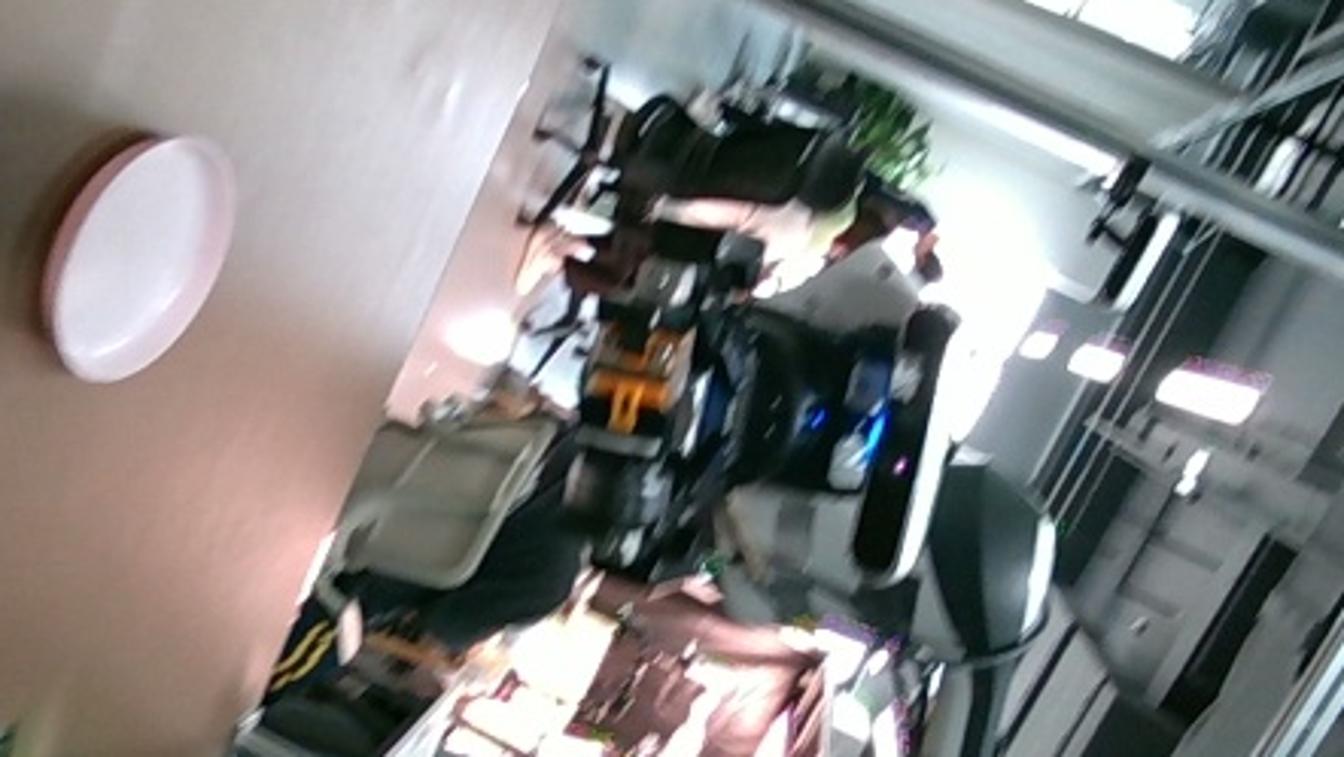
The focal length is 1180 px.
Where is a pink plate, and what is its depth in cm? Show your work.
Pixel: (135, 256)
Endpoints: (77, 375), (195, 138)
Span in pixels = √((195 - 77)² + (375 - 138)²) = 265 px
Actual span ≈ 19.0 cm
Depth = focal length · actual span / span in pixels = 1180 · 19.0 / 265 = 84.6 cm
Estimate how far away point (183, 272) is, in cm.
92.1
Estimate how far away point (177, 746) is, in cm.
144.2
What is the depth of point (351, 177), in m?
1.152
